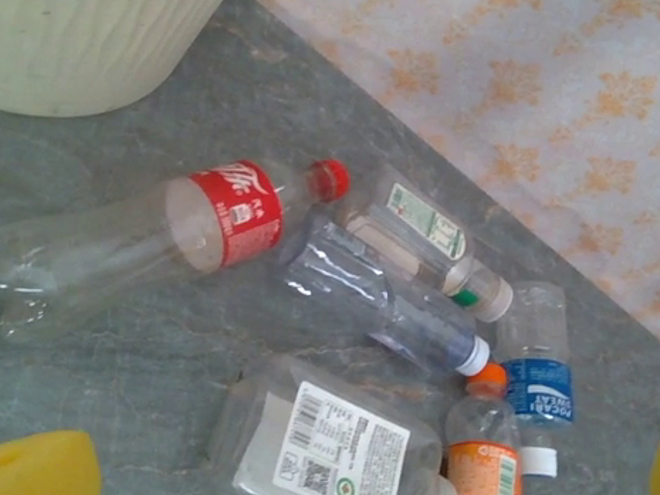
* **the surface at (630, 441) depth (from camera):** 568 mm
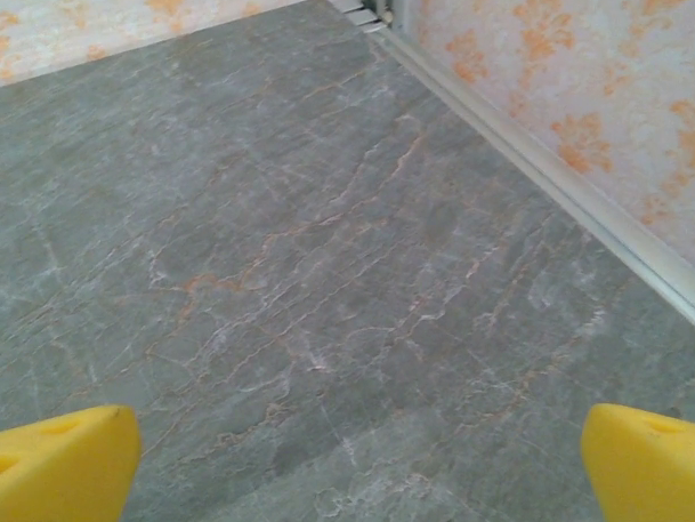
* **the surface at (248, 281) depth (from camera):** 238 mm
